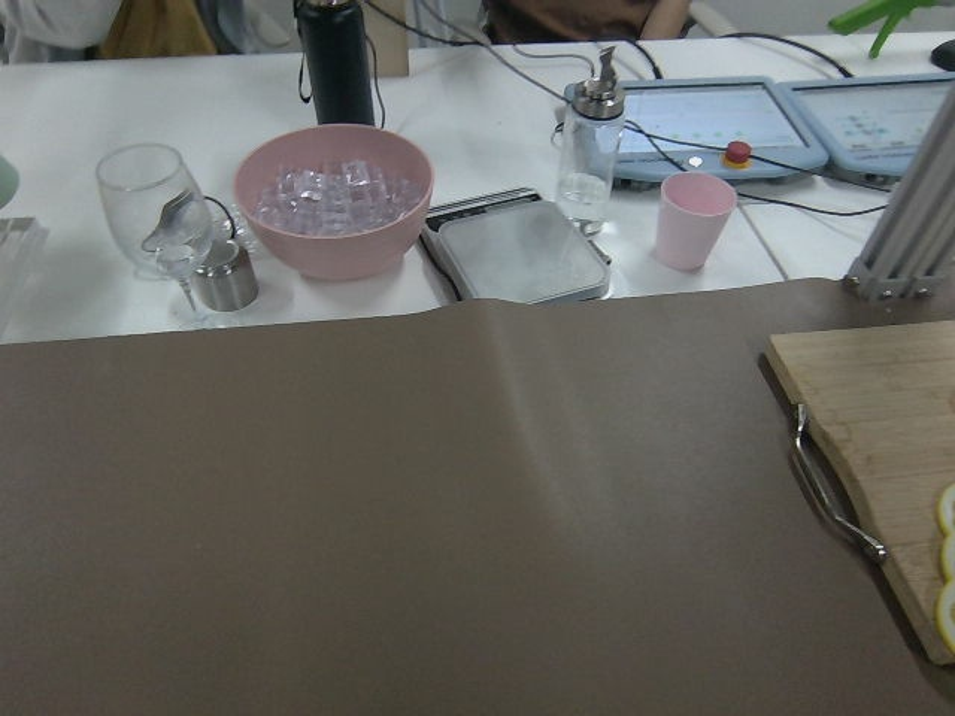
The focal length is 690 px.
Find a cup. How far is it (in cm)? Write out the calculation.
Pixel: (684, 215)
Edge pixels: (660, 205), (718, 234)
Size in pixels = √((718 - 660)² + (234 - 205)²) = 65 px
Real size ≈ 6.9 cm
Distance from the camera = focal length × real size / size in pixels = 690 × 6.9 / 65 = 73.2 cm
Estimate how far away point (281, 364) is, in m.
0.524
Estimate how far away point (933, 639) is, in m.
0.371
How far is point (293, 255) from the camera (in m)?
0.659
